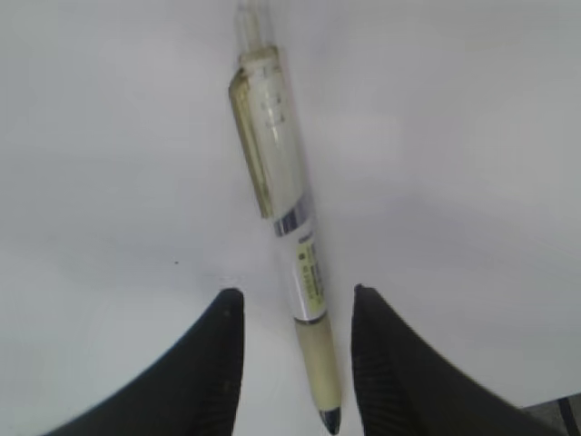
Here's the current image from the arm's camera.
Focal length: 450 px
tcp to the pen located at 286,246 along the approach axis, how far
Around 2 cm
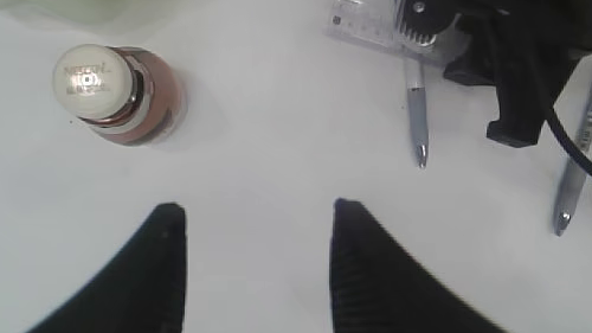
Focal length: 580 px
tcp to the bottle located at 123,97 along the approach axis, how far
Around 14 cm
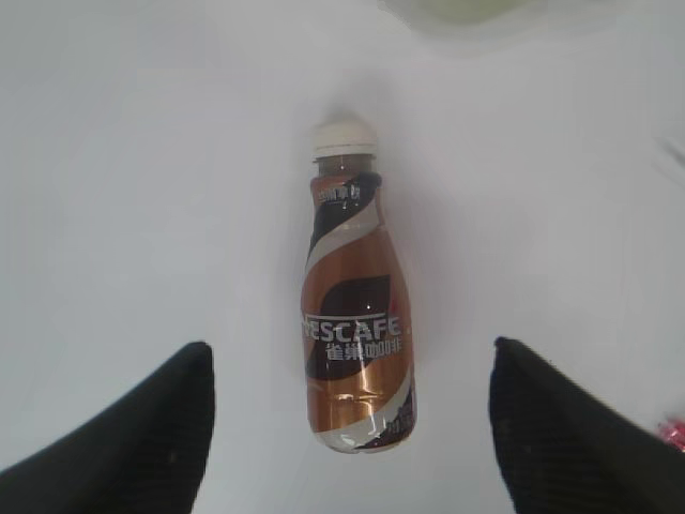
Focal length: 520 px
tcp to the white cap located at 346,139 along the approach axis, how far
Around 16 cm
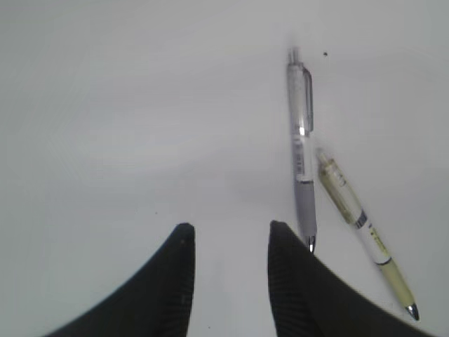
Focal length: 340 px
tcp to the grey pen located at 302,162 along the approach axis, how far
Around 12 cm
